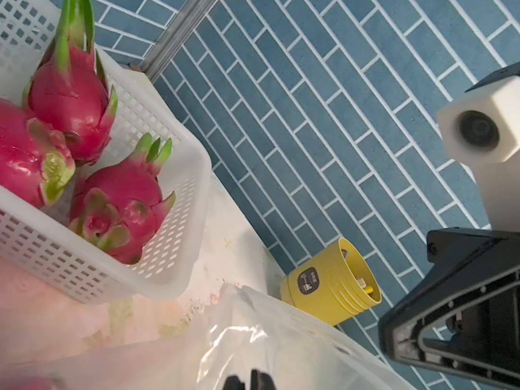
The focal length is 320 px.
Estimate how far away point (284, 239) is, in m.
0.702
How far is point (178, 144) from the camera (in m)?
0.438
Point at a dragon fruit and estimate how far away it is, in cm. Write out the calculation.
Position in the image: (119, 208)
Endpoints: (97, 171), (167, 214)
Size in the image = sqrt((167 - 97)^2 + (214 - 171)^2) = 82 px
True size ≈ 7.9 cm
Distance = focal length * true size / size in the image = 320 * 7.9 / 82 = 30.8 cm
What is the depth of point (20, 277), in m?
0.288
